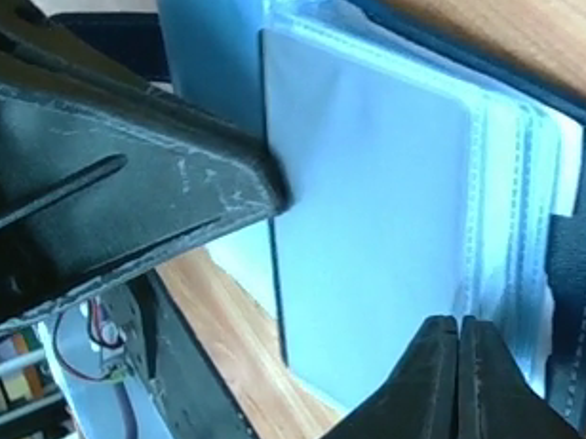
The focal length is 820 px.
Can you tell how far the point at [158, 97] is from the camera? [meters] Approximately 0.192 m.
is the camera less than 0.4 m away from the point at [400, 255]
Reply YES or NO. YES
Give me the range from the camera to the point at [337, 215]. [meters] Maybe 0.168 m.
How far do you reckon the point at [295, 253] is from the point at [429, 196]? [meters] Close to 0.049 m.
